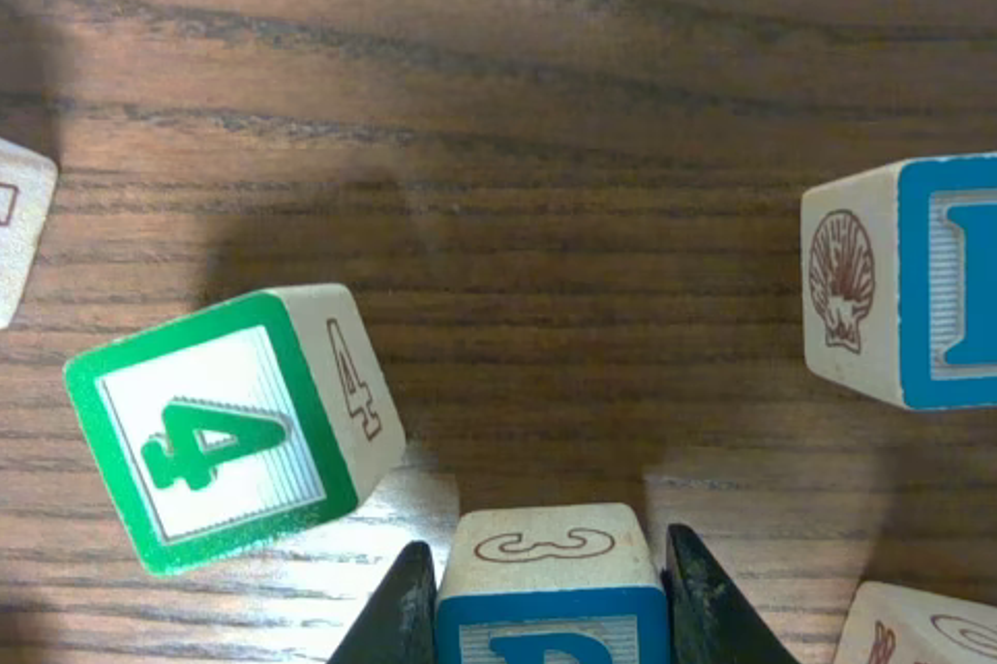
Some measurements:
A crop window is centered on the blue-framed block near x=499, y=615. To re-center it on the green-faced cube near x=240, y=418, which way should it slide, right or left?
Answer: left
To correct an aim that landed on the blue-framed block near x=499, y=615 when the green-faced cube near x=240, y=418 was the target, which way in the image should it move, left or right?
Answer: left
